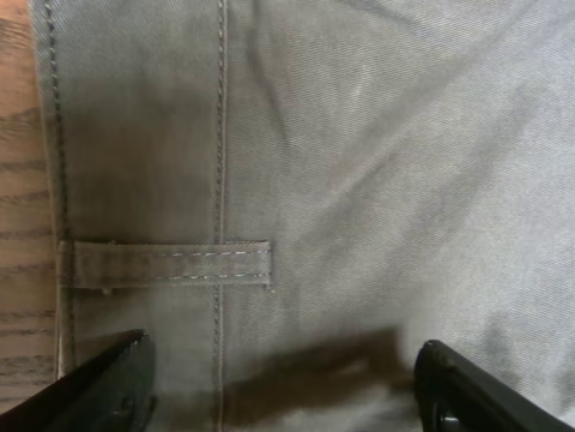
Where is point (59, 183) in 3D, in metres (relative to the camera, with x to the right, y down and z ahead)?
(-0.055, -0.008, 0.093)

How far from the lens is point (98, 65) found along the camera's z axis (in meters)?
0.092

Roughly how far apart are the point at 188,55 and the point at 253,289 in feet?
0.198

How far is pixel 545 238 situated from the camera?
11.4 cm

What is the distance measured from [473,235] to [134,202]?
9.2cm

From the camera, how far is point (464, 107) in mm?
106

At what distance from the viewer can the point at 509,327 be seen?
11.4 centimetres

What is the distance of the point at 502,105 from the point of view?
0.108m

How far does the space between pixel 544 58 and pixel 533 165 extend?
0.098 feet

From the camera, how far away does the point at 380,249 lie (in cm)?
10.5

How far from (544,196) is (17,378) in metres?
0.150

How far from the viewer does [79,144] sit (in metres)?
0.093

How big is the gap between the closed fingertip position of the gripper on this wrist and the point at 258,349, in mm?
10

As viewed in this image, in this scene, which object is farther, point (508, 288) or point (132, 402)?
point (508, 288)

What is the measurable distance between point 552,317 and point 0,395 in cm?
15.2

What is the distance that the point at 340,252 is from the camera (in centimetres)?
10.4

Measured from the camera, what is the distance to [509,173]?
11.0cm

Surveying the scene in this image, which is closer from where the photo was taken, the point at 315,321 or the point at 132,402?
the point at 132,402

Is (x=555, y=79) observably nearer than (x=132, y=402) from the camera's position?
No

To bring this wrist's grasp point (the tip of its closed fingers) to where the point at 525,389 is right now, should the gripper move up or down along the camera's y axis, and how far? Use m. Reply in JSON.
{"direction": "down", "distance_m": 0.019}

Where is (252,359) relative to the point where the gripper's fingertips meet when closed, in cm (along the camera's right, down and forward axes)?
(-0.8, 0.4, 0.8)

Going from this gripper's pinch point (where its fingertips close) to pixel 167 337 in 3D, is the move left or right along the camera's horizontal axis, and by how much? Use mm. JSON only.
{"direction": "left", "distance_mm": 30}

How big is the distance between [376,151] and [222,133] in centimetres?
4.1

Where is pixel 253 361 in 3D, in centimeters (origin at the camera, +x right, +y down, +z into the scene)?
(-0.9, 3.9, 10.3)

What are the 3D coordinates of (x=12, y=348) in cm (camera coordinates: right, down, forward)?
(-6.7, 3.2, 9.4)
